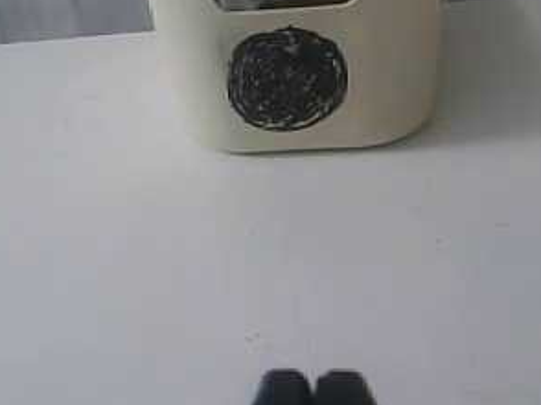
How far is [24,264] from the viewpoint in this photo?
46.4cm

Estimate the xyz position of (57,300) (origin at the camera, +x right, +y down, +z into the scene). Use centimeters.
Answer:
(-10.1, 4.7, 43.5)

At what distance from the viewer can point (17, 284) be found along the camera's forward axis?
45.1 centimetres

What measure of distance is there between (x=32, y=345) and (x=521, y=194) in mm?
254

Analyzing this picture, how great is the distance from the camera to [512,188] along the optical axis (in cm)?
47.4

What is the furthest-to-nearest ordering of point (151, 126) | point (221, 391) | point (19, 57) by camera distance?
point (19, 57) > point (151, 126) > point (221, 391)

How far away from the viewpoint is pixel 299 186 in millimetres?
499

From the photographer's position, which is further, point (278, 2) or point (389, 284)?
point (278, 2)

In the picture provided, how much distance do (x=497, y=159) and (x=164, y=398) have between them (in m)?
0.238

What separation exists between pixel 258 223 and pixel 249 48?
0.094m

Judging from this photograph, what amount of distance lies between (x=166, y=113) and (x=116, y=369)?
0.246m

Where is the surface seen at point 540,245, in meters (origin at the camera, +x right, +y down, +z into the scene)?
(0.129, 0.021, 0.429)

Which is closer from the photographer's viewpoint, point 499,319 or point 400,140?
point 499,319

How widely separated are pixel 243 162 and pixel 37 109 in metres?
0.173

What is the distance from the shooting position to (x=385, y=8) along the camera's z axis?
1.526 ft

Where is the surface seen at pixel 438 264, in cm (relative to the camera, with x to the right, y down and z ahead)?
(8.0, 2.9, 42.5)

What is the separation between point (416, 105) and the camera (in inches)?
20.29

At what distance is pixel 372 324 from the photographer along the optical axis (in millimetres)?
393

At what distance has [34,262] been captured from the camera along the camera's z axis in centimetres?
46.5

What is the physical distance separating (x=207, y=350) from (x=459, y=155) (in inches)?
7.85

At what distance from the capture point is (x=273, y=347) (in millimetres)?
389

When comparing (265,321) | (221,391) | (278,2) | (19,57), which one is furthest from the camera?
(19,57)

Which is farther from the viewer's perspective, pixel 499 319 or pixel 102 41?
pixel 102 41
